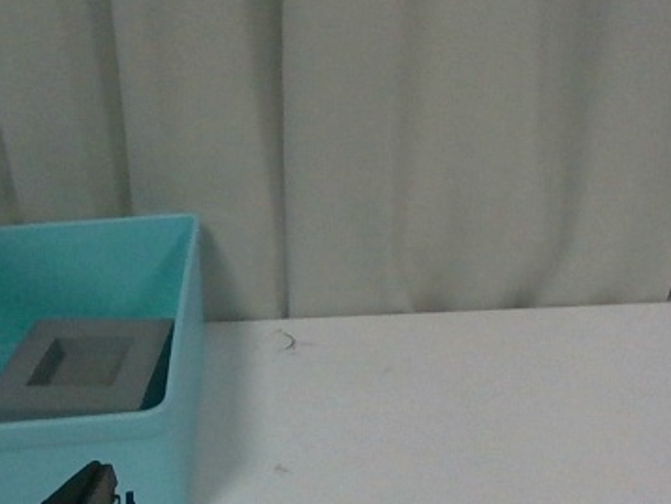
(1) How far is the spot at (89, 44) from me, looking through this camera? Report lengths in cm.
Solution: around 50.4 centimeters
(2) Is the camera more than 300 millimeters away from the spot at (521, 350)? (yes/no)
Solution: yes
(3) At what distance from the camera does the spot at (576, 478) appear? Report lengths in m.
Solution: around 0.453 meters
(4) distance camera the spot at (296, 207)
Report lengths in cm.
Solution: around 56.2 centimeters
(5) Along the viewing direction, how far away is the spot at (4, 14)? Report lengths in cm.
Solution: around 48.3 centimeters
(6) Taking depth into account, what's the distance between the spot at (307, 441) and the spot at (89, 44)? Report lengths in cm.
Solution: around 30.0 centimeters
